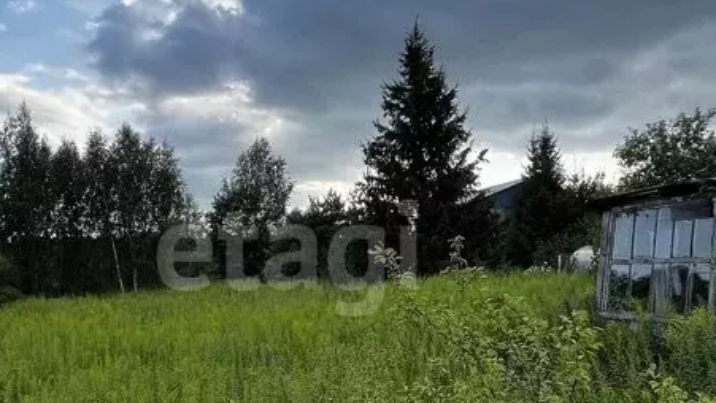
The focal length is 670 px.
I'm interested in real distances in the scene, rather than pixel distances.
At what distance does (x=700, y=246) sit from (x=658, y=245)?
665 millimetres

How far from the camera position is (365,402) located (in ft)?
13.0

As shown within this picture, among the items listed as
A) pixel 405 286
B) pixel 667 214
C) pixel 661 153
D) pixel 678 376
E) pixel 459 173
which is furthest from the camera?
pixel 661 153

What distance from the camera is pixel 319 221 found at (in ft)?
81.4

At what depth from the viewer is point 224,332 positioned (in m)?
8.62

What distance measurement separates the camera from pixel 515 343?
3.34 m

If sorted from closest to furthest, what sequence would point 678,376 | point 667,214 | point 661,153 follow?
point 678,376, point 667,214, point 661,153

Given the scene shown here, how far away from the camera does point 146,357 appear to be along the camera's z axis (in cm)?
772

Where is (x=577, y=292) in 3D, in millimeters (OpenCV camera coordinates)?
(3606, 1572, 11644)

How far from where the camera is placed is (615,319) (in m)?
9.13

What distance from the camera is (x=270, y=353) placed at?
7.45 meters

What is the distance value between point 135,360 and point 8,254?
1887 centimetres

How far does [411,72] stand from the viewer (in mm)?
22522

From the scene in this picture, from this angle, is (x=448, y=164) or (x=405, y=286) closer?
(x=405, y=286)

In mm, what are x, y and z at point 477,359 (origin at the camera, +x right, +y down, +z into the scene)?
(665, 921, 3909)

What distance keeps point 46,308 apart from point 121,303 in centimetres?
161

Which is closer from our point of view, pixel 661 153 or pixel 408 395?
pixel 408 395

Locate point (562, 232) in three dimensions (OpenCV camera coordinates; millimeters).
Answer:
(6784, 1128, 23561)

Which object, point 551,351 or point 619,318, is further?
point 619,318

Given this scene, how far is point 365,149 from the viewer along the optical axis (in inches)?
901

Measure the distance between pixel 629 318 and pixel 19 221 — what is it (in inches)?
853

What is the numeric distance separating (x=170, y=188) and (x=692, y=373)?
22214mm

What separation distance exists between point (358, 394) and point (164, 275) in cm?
2105
